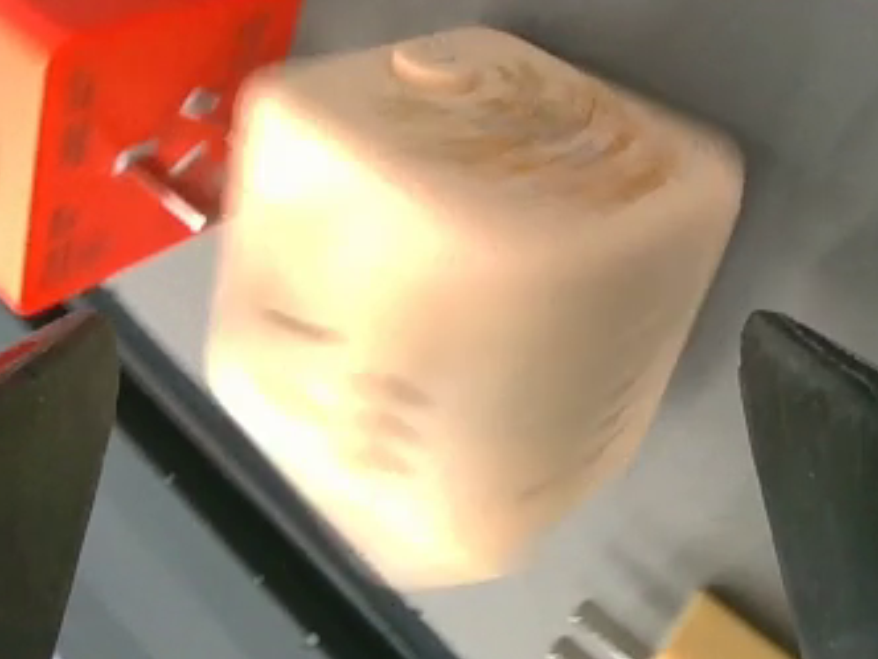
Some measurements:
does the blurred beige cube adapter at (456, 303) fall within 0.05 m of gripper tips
yes
